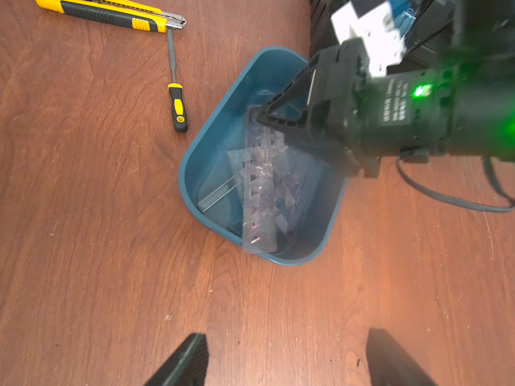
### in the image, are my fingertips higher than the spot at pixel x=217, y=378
Yes.

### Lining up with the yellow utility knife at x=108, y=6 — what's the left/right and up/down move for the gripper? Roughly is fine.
The offset is 22 centimeters left and 15 centimeters up.

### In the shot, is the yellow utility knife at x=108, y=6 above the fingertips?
Yes.

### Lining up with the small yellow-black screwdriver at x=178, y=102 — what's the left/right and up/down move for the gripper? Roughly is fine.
The offset is 14 centimeters left and 5 centimeters up.

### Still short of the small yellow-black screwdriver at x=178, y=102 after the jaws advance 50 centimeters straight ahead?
No.

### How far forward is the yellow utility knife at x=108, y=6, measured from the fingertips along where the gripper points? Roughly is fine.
Looks like 30 centimeters.

